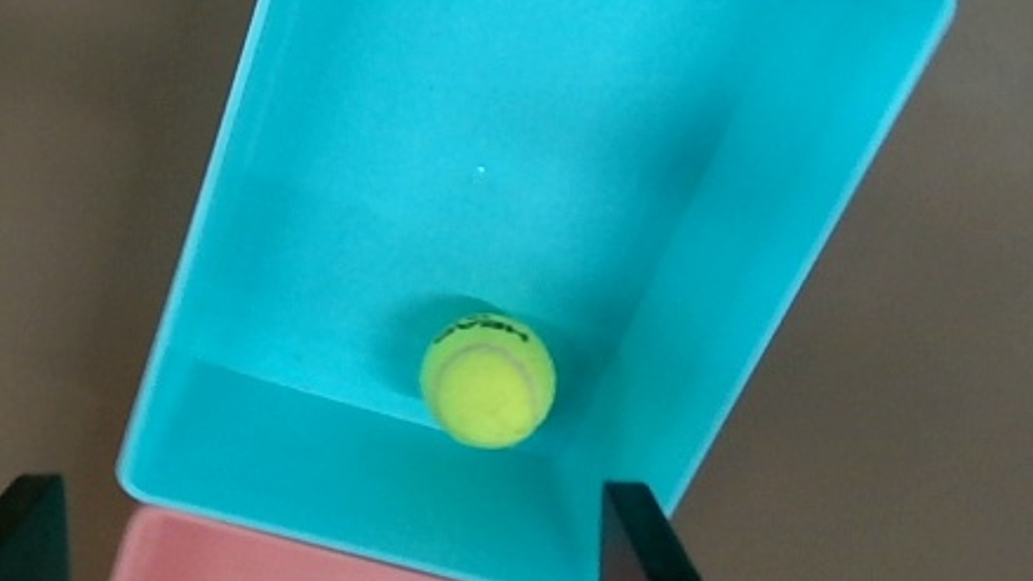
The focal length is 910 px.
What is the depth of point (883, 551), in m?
0.550
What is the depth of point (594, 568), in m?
0.445
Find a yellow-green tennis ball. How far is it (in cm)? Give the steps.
Position in the image: (485, 372)
Opposite edges: (442, 334), (535, 427)
Span in pixels = √((535 − 442)² + (427 − 334)²) = 132 px
True span ≈ 6.3 cm
Distance from the camera = focal length × true span / span in pixels = 910 × 6.3 / 132 = 43.4 cm
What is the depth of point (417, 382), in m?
0.500
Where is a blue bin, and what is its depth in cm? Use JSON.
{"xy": [570, 85], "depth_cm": 44.1}
